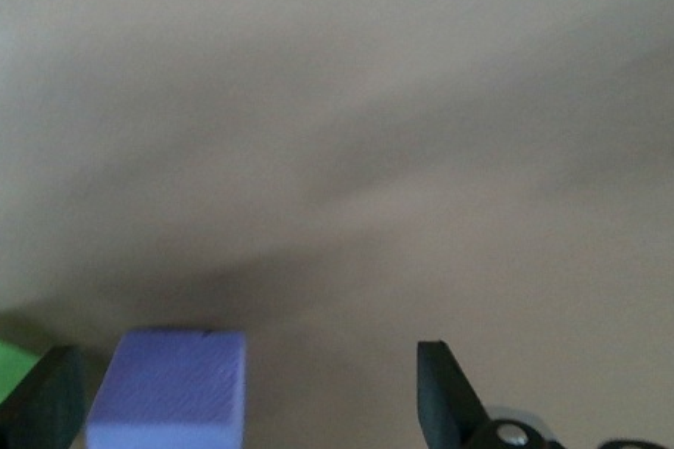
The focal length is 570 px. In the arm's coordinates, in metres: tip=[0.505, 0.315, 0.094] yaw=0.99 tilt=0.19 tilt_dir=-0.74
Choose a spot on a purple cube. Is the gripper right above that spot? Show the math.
Purple cube: pixel (168, 415)
Where the gripper would land: (268, 212)
Gap right in the image ~ -0.038 m
Gap up in the image ~ -0.063 m
Image right, in the arm's axes = (cos(yaw), sin(yaw)) = (cos(0.99), sin(0.99)) = (0.549, 0.836)
Image up, in the arm's axes = (-sin(yaw), cos(yaw)) = (-0.836, 0.549)
Move = gap right * image right + gap up * image up = -0.038 * (0.549, 0.836) + (-0.063) * (-0.836, 0.549) = (0.032, -0.066) m
Target = tip + move = (0.505, 0.315) + (0.032, -0.066) = (0.537, 0.249) m
Distance to move = sqrt(0.032**2 + (-0.066)**2) = 0.073 m
Lined up (within 0.02 m)? 0.073 >= 0.02, so no
